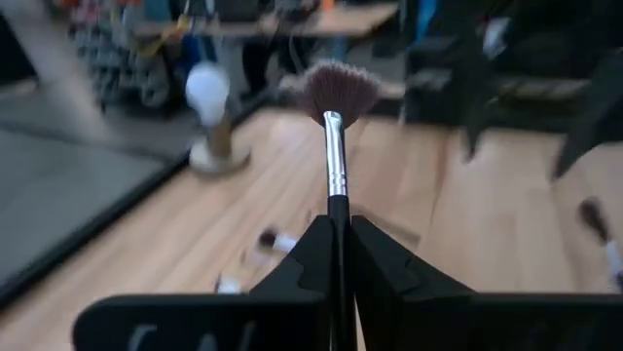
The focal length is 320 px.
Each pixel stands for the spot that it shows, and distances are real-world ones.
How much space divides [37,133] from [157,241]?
353.0cm

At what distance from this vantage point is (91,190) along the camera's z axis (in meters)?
2.071

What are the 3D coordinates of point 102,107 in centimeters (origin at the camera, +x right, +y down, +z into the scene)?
(-215.0, -71.5, 317.7)

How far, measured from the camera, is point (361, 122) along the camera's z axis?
0.605m

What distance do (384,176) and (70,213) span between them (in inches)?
84.37

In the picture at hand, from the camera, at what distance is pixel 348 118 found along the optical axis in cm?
13.3

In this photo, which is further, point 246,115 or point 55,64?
point 55,64

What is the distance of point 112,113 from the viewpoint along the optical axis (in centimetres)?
316.9

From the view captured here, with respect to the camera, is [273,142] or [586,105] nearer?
[586,105]

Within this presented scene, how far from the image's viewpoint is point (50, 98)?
3670 millimetres

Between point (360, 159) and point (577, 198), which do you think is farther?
point (360, 159)

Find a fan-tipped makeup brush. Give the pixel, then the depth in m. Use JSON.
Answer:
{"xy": [337, 93], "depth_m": 0.135}

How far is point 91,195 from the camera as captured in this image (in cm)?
202.9

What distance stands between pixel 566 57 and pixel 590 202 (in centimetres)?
26.7

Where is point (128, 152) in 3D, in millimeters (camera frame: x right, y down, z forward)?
(-1457, -200, 2465)

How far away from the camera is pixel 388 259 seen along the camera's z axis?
72 mm

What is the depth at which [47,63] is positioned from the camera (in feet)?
12.351

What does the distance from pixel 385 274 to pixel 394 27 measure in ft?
6.626
